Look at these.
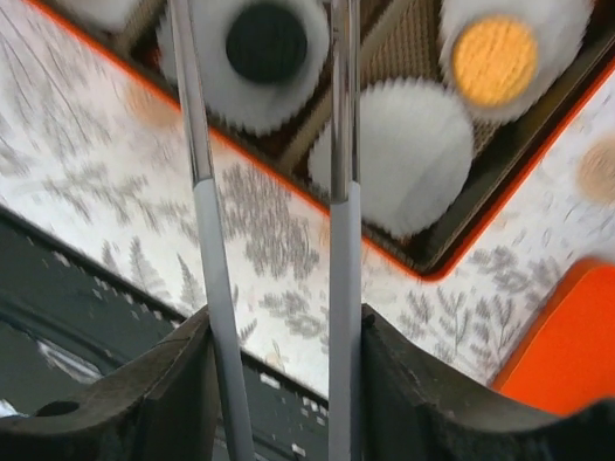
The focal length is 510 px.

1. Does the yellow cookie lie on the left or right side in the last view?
Right.
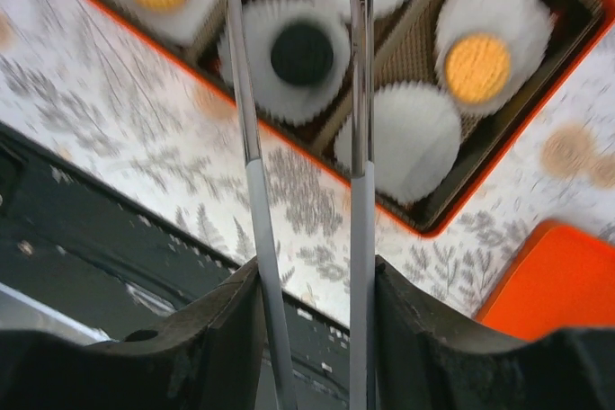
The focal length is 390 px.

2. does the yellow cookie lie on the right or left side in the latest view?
Right.
